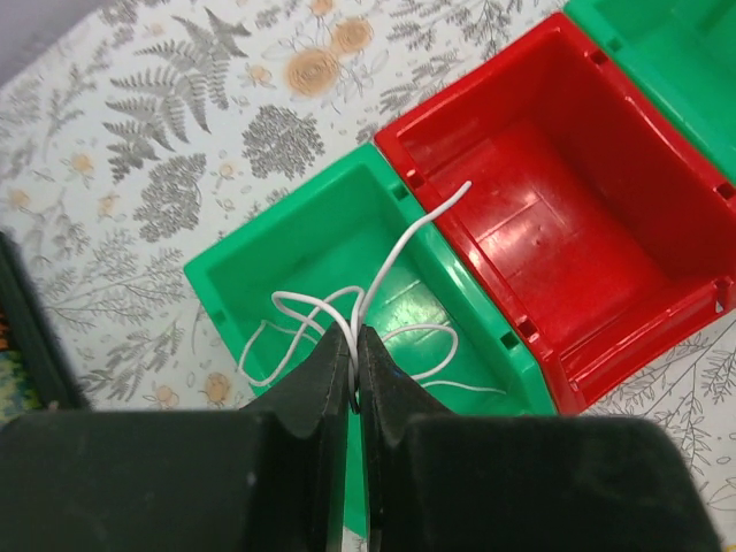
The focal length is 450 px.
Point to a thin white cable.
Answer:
(346,309)

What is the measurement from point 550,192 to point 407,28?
16.1 cm

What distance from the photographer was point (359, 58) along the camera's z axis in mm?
332

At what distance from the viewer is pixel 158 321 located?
1.043 ft

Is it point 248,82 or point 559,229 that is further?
point 248,82

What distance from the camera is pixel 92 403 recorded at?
12.36 inches

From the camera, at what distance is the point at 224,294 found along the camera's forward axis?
0.241m

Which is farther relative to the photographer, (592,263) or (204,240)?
(204,240)

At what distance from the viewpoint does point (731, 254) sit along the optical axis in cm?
21.6

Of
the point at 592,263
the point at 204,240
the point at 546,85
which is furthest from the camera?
the point at 204,240

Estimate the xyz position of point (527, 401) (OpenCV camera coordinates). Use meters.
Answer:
(0.080, 0.058, 0.215)

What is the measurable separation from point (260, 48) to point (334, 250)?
0.571ft

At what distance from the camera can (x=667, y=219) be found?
9.31 inches

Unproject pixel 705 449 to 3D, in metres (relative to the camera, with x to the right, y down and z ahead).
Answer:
(0.025, 0.012, 0.033)

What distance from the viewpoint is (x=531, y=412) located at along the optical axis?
0.716 ft

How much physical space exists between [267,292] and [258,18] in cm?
22.1

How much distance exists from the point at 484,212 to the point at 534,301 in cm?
6.6

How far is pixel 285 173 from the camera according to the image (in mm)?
324
